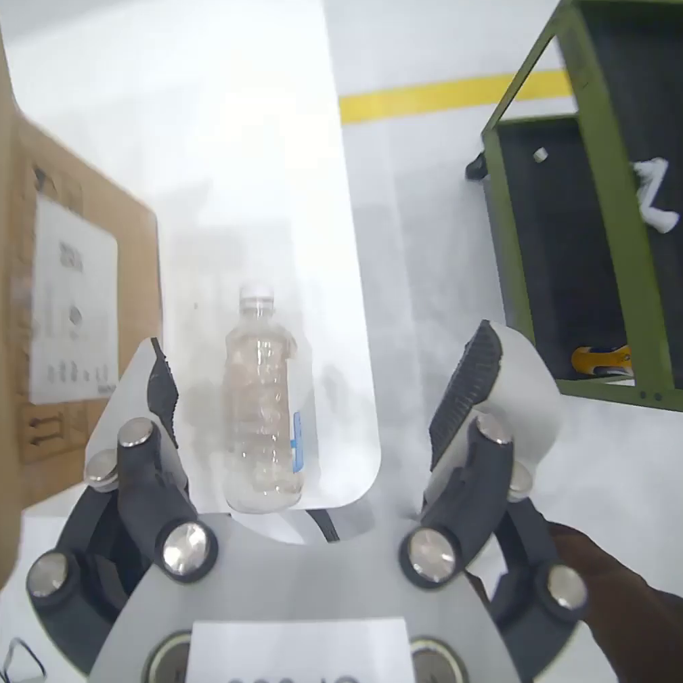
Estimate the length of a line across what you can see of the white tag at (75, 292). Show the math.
True size ≈ 12.6 cm
Endpoints: (73, 401), (77, 215)
Apparent size = √((77 - 73)² + (401 - 215)²) = 186 px
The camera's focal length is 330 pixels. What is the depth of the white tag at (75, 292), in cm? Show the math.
Depth = focal length × true size / apparent size = 330 × 12.6 / 186 = 22.4 cm
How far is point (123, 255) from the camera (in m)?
0.276
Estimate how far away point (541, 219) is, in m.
0.786
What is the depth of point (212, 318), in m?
0.326
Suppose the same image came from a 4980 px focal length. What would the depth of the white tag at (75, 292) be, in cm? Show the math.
Depth = focal length × true size / apparent size = 4980 × 12.6 / 186 = 337.4 cm
